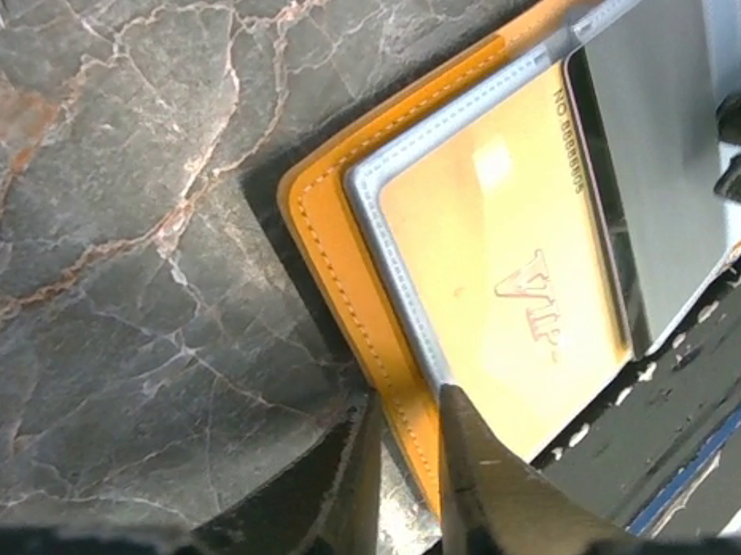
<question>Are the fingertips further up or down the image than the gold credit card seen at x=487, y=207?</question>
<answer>Down</answer>
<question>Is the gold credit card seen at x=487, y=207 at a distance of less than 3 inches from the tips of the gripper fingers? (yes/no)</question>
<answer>Yes</answer>
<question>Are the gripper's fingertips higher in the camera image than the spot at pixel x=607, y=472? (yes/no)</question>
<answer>Yes</answer>
